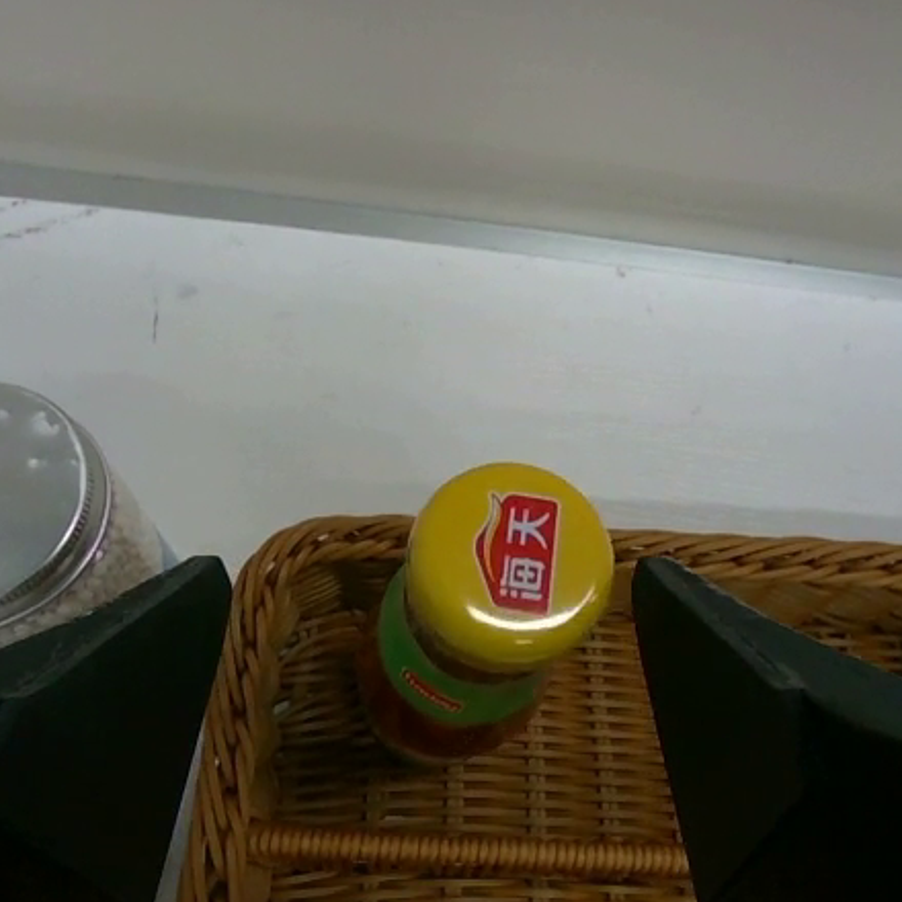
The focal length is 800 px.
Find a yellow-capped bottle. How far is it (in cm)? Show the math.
Location: (501, 587)
Endpoints: (404, 564), (550, 664)
Size in pixels = sqrt((550 - 404)^2 + (664 - 564)^2) = 177 px
Real size ≈ 2.8 cm
Depth = focal length * real size / size in pixels = 800 * 2.8 / 177 = 12.7 cm
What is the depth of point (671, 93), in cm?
36.1
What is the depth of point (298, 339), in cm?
37.4
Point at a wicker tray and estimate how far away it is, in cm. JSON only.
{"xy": [534, 853], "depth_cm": 23.3}
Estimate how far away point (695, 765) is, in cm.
11.1
